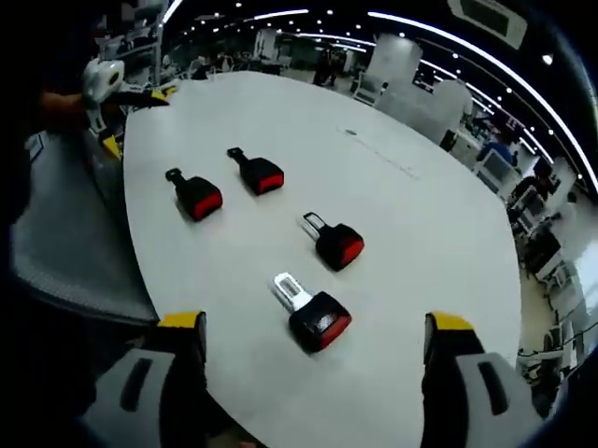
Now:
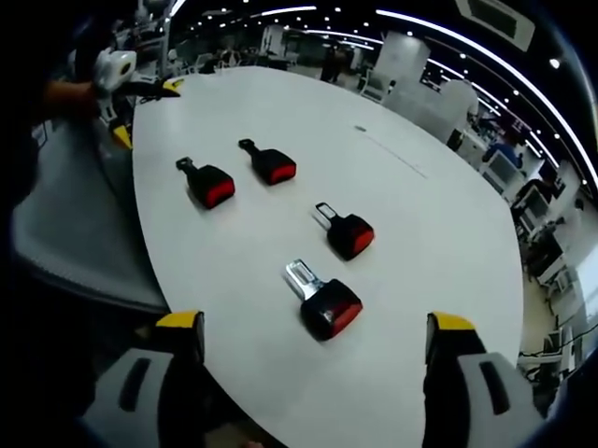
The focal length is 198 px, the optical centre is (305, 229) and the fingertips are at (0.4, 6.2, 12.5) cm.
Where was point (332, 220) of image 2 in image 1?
[320, 231]
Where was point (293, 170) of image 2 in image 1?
[281, 179]
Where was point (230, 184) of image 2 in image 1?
[217, 196]
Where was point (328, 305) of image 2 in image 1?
[317, 317]
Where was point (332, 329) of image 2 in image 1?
[321, 341]
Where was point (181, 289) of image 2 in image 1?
[172, 301]
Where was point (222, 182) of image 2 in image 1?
[210, 194]
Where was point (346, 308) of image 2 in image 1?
[334, 320]
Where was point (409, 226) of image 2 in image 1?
[400, 232]
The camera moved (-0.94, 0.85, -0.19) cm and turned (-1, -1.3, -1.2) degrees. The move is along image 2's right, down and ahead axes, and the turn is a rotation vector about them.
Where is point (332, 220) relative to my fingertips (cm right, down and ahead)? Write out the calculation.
Same point in image 1: (320, 231)
Lens distortion: small
With the camera's turn undone = (320, 231) rotated by (1, 1.3, 1.2) degrees = (325, 228)
Disparity in y = 228 − 220 = 8 px, too small to triangulate
Estimated depth ≈ 25.7 cm
Right of the camera = (x − centre x) × depth ÷ focal length = (332 − 305) × 25.7 ÷ 198 = 3.5 cm
Down from the camera = (y − centre y) × depth ÷ focal length = (220 − 229) × 25.7 ÷ 198 = -1.2 cm
From the fingertips = (right, down, depth) − fingertips = (3.5, -1.2, 25.7) − (0.4, 6.2, 12.5) = (3.1, -7.4, 13.2) cm
Would closing now pinch that exact spot? no
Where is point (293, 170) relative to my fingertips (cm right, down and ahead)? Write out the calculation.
Same point in image 1: (281, 179)
Lens distortion: small
With the camera's turn undone = (281, 179) rotated by (1, 1.3, 1.2) degrees = (287, 175)
Disparity in x = 287 − 293 = -6 px, too small to triangulate
Estimated depth ≈ 30.1 cm
Right of the camera ≈ -1.8 cm
Down from the camera ≈ -9.3 cm
From the fingertips = (right, down, depth) − fingertips = (-1.8, -9.3, 30.1) − (0.4, 6.2, 12.5) = (-2.2, -15.5, 17.6) cm
Would closing now pinch that exact spot? no
